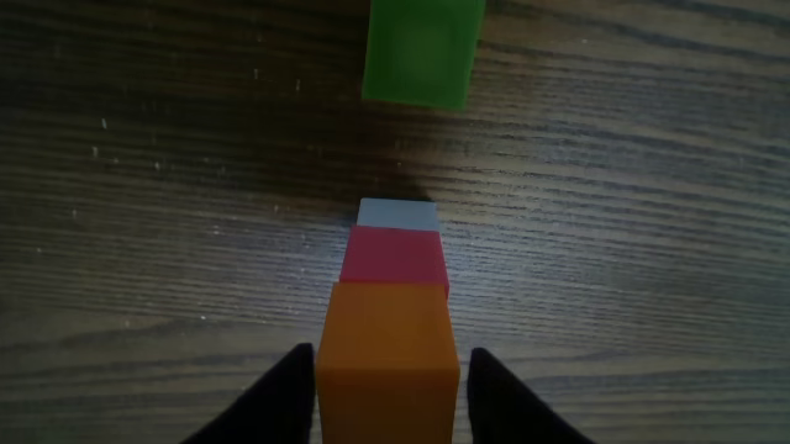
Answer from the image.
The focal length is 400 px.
How much farther forward along the gripper's axis is the red cube at (395, 258) than the fingertips?
Answer:
about 1.9 centimetres
Figure out the distance from the fingertips to the orange cube at (388, 382).
Answer:
about 2.3 centimetres
Up or down, in the image from the gripper's camera, to point the fingers at the white cube at (398, 215)?
Answer:
up
which direction should the robot hand go, and how much, to face the green cube at (421, 49) straight on
Answer:
right by 0.6 centimetres / up by 6.9 centimetres
Which way, and how far, should the hand shift sideways to be centered on the red cube at (395, 258)?
Answer:
right by 0.1 centimetres
